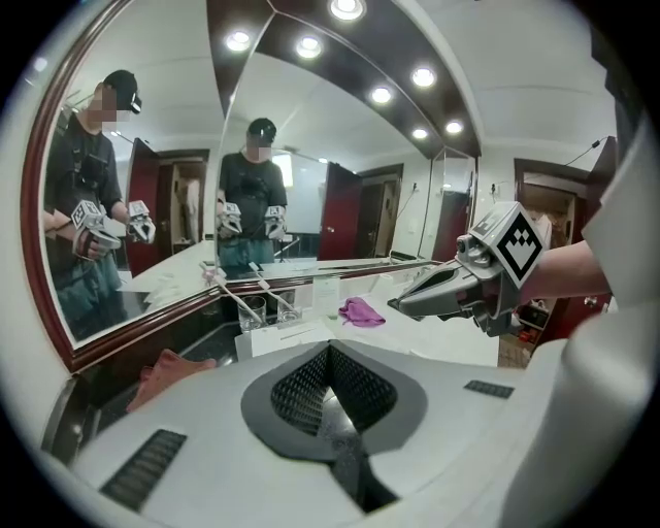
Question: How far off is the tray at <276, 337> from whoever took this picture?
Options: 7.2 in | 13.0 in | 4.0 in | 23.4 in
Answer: 13.0 in

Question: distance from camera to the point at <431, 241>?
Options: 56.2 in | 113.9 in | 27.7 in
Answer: 56.2 in

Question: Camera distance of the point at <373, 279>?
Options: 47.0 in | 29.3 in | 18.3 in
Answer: 29.3 in

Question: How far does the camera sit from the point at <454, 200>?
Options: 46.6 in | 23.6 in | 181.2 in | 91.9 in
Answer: 46.6 in

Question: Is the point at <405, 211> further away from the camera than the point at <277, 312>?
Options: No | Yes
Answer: Yes

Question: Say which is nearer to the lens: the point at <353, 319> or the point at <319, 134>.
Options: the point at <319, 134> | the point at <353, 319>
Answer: the point at <353, 319>

